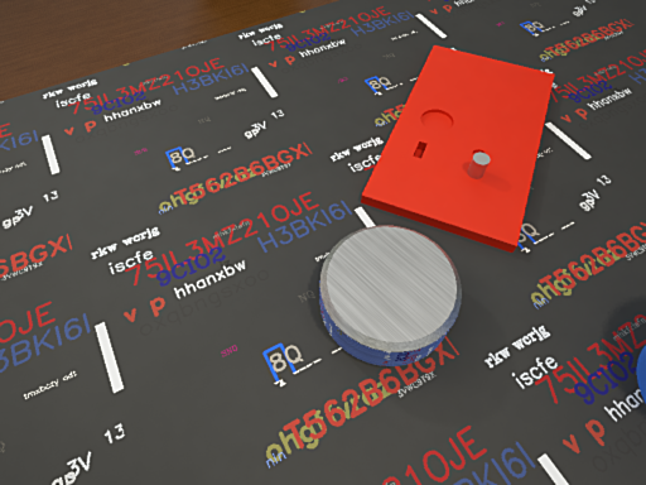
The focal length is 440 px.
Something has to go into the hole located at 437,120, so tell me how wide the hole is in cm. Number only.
3
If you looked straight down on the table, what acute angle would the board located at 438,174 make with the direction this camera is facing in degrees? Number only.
23
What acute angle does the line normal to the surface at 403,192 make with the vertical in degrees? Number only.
0
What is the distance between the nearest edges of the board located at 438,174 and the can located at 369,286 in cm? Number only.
3
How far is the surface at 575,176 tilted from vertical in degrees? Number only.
90
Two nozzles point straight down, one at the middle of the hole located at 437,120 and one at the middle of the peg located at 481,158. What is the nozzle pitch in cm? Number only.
6
